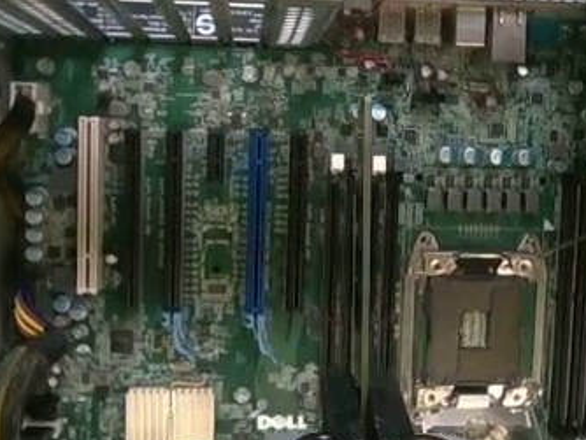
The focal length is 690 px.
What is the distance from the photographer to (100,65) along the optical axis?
13.50 inches

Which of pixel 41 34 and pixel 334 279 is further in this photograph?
pixel 334 279

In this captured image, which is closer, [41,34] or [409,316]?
[41,34]

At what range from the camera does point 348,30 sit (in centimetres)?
34.2

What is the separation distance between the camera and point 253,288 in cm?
35.1

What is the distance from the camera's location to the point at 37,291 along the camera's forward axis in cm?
34.6

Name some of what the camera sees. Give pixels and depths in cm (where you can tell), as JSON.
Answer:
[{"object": "CPU socket", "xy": [469, 333], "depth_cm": 36.8}, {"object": "ram", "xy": [365, 246]}]

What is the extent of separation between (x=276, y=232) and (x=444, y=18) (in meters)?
0.136

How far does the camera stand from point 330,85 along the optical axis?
1.152 feet

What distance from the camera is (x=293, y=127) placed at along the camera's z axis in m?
0.352

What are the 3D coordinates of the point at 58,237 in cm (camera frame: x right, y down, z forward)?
(-11.8, 0.9, 34.8)

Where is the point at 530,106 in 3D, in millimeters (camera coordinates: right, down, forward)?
(125, -60, 360)

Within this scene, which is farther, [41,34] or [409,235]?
[409,235]

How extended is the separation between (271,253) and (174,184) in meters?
0.060

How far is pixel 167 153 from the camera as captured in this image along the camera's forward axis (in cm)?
34.2

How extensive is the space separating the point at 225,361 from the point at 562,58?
238 millimetres

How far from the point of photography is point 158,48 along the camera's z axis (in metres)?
0.344

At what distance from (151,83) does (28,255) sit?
10.4 centimetres
